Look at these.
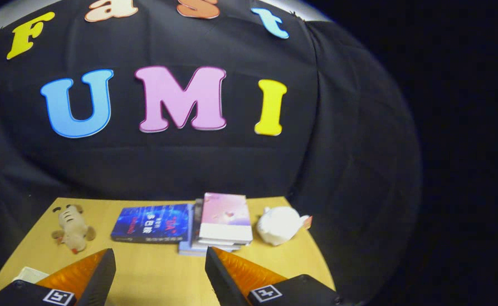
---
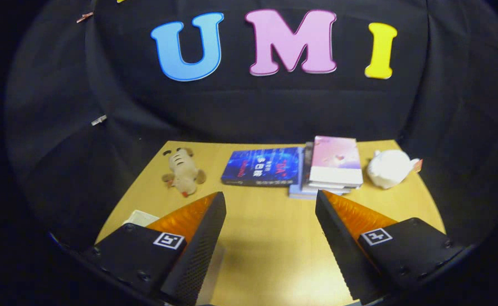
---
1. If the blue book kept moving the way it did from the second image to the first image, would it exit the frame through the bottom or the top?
The bottom.
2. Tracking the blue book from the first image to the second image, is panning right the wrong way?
No.
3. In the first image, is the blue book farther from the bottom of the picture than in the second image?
No.
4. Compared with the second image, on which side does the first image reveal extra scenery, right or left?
Right.
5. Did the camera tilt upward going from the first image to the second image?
No.
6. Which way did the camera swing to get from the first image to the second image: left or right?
Left.
